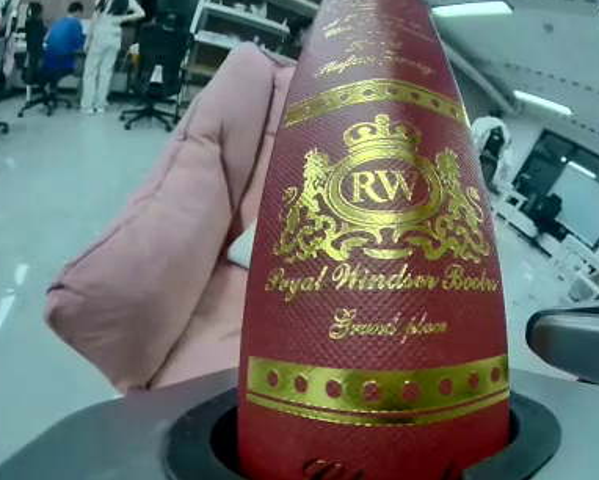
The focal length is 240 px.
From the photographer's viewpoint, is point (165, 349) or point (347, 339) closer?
point (347, 339)

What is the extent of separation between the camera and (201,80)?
2.649 metres

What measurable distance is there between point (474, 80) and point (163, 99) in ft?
17.371

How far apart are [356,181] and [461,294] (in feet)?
0.136

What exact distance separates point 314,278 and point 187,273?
0.321m

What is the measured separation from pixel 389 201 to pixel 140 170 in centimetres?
203.4

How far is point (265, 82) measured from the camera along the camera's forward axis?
528 millimetres

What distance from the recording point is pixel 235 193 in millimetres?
536

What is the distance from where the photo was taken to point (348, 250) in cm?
5.8

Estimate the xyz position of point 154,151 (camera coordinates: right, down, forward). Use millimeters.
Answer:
(-1253, -734, 1901)

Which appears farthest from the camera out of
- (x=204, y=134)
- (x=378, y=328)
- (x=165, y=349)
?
(x=204, y=134)

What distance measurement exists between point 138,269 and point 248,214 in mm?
316

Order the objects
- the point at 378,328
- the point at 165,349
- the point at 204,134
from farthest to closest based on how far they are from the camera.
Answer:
the point at 204,134
the point at 165,349
the point at 378,328

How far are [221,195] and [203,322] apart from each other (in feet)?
0.778

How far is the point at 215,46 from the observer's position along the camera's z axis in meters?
2.455

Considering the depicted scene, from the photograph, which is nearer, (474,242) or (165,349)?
(474,242)

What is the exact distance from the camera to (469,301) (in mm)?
51

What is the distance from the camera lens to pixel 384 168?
0.060 metres

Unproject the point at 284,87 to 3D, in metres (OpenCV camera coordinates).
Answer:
(-0.052, -0.384, 0.551)

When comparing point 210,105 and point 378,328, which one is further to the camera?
point 210,105

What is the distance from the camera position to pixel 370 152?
0.062 metres

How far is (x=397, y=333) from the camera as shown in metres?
0.048

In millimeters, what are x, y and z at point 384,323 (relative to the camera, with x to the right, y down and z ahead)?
(19, 19, 50)
